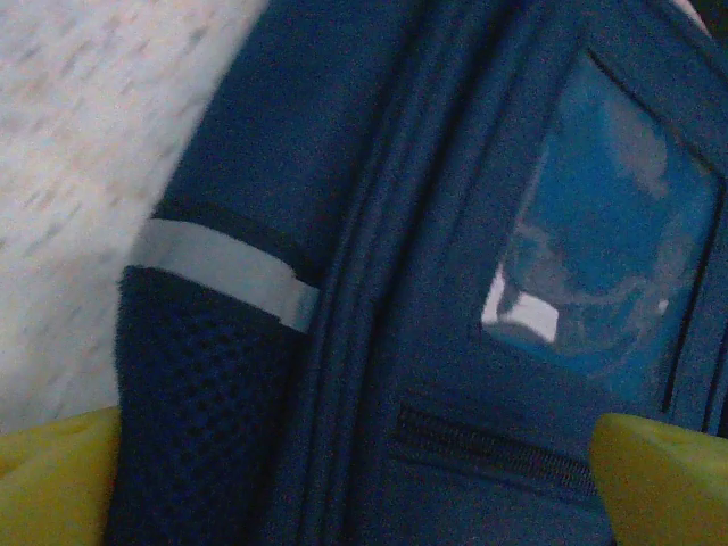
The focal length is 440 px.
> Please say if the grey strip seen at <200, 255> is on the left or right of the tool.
Left.
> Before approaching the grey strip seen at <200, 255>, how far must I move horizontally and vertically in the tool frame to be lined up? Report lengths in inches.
1.4 in left, 1.3 in up.
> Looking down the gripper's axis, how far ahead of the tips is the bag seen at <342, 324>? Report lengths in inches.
About 1.0 in.
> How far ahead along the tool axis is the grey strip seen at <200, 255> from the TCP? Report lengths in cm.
About 1.5 cm.
